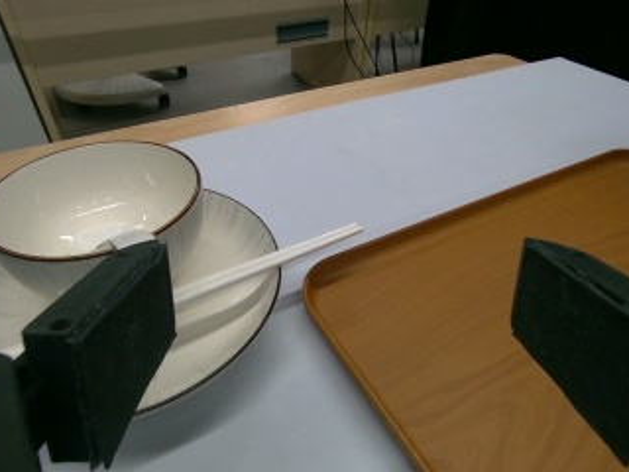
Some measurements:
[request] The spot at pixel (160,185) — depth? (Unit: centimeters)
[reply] 26.6 cm
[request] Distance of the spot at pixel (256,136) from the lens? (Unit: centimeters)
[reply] 42.8 cm
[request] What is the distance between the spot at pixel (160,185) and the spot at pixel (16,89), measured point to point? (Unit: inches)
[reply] 45.5 in
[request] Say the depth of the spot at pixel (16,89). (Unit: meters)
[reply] 1.109 m
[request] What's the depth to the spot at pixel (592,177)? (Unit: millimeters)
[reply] 389 mm
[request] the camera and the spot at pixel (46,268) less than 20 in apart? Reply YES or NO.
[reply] YES
